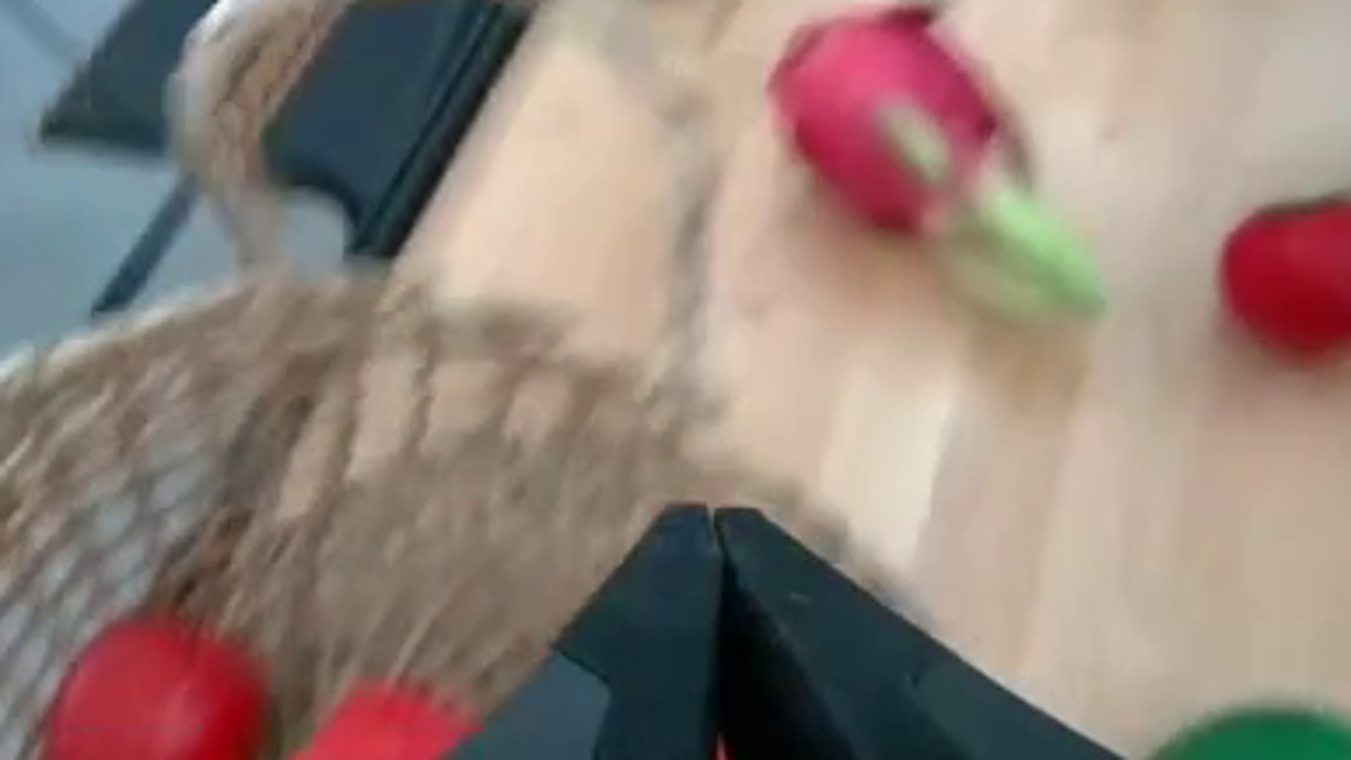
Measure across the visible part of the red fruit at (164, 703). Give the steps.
Physical size ≈ 7.3 cm
Edge pixels: (54, 703), (264, 703)
Size in the image = 264 - 54 = 210 px
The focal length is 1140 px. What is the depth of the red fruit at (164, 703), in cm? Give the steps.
Depth = focal length × physical size / size in the image = 1140 × 7.3 / 210 = 39.6 cm
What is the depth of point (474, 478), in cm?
45.4
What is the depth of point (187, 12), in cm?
227.0
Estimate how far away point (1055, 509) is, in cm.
44.6
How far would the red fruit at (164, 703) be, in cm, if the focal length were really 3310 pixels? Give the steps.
Depth = focal length × physical size / size in the image = 3310 × 7.3 / 210 = 115.1 cm
